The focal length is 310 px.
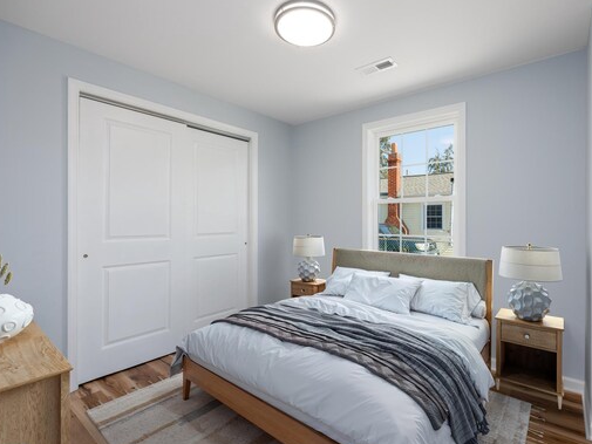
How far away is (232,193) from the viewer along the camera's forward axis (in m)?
3.77

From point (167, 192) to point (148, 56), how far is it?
3.91ft

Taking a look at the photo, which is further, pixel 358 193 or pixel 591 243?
pixel 358 193

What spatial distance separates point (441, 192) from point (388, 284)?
1182 millimetres

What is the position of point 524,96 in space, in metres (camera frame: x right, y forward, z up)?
(1.97, 2.51, 1.08)

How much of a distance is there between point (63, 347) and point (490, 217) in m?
3.71

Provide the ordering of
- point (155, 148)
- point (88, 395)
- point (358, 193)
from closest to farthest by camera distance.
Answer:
point (88, 395) < point (155, 148) < point (358, 193)

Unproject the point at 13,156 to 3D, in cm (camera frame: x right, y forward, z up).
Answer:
(-196, 236, 46)

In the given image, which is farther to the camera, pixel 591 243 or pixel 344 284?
pixel 344 284

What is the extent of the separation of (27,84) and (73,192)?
2.63ft

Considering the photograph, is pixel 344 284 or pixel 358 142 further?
pixel 358 142

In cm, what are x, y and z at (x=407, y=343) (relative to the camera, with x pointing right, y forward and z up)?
(64, 172, -69)

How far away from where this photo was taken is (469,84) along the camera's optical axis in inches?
111

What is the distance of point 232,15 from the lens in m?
2.09

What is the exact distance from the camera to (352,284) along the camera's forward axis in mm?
2880

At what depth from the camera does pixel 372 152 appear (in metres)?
3.63

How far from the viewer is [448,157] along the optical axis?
10.1 ft

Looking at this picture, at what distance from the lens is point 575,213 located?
7.45 feet

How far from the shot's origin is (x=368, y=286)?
2.75m

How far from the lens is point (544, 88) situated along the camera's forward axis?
2.41 m

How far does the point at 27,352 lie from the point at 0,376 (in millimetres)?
231

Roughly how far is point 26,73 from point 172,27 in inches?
43.9

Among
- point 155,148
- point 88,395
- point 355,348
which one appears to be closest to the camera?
point 355,348
